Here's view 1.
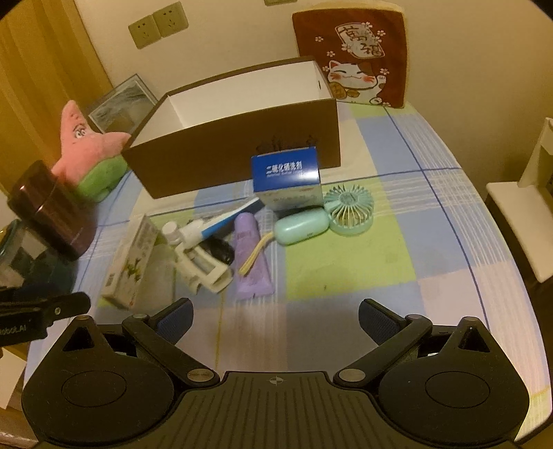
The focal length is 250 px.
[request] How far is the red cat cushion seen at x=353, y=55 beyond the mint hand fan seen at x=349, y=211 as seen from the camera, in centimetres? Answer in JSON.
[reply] {"value_cm": 11.1}
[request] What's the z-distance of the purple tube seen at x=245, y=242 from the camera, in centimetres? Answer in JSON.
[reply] {"value_cm": 30.7}
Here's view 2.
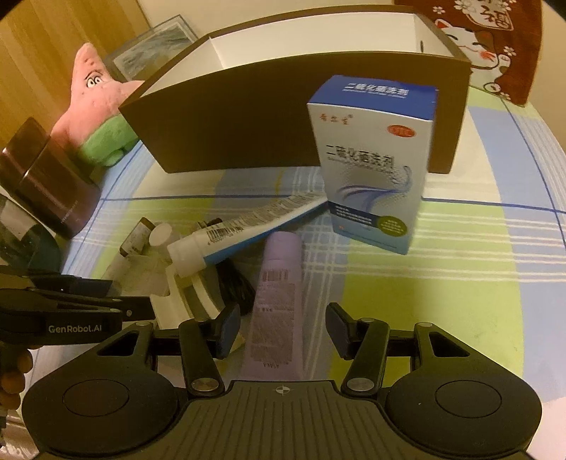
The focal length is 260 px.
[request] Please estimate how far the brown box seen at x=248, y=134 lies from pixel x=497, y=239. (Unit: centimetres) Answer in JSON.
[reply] {"value_cm": 24.5}
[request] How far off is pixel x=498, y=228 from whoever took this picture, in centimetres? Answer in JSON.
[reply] {"value_cm": 17.1}
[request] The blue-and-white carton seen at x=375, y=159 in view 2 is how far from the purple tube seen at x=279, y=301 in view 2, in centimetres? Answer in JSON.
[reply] {"value_cm": 10.6}
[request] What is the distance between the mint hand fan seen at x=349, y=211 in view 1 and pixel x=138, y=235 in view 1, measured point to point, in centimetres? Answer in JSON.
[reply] {"value_cm": 26.5}
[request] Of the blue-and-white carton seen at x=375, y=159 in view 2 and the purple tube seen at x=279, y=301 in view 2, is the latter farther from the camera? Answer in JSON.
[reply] {"value": true}
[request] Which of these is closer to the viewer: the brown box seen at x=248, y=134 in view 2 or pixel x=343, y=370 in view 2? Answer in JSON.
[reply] {"value": "pixel x=343, y=370 in view 2"}
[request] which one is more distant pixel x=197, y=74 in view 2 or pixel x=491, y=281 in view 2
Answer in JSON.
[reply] {"value": "pixel x=197, y=74 in view 2"}
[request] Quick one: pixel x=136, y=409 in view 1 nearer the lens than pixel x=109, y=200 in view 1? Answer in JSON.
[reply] {"value": true}
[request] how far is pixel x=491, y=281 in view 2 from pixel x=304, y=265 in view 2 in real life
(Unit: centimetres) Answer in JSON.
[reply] {"value_cm": 15.3}
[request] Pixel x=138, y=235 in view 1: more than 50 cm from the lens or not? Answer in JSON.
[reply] {"value": false}
